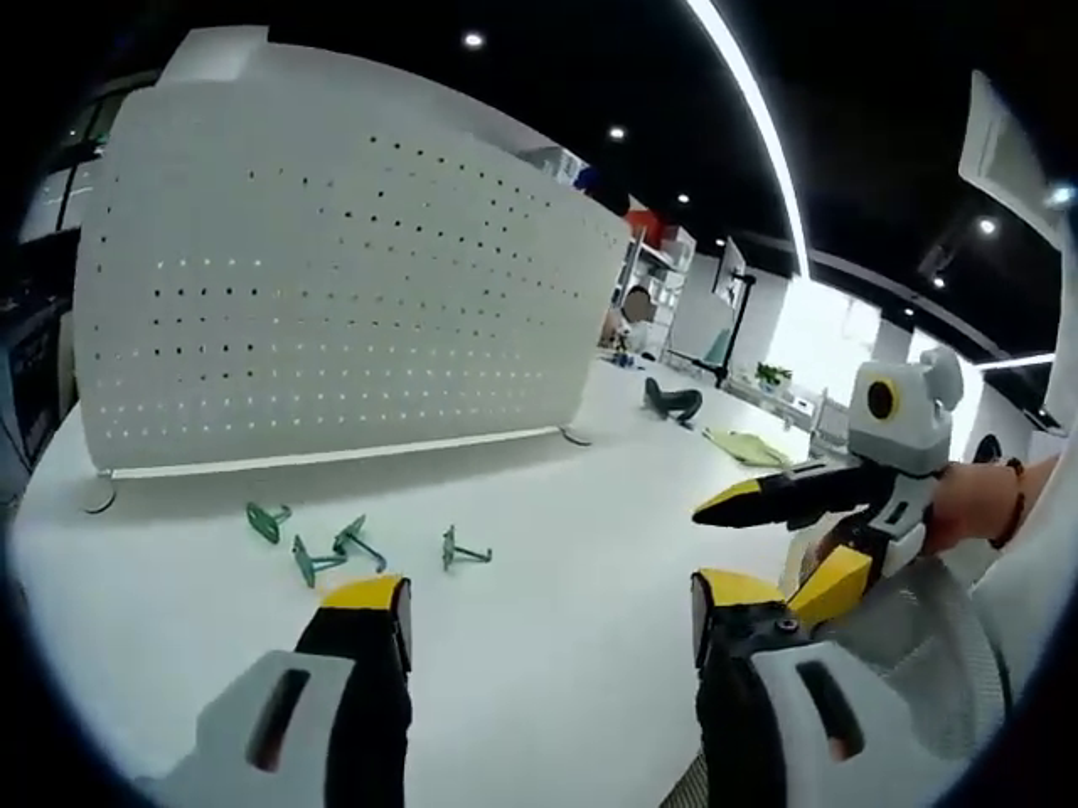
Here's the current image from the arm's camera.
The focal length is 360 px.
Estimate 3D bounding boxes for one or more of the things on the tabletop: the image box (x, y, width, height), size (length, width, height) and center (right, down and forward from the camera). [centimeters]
1. green hook: [291, 535, 56, 54]; [3.7, 3.2, 1.7]; [-17.0, 11.5, 21.0] cm

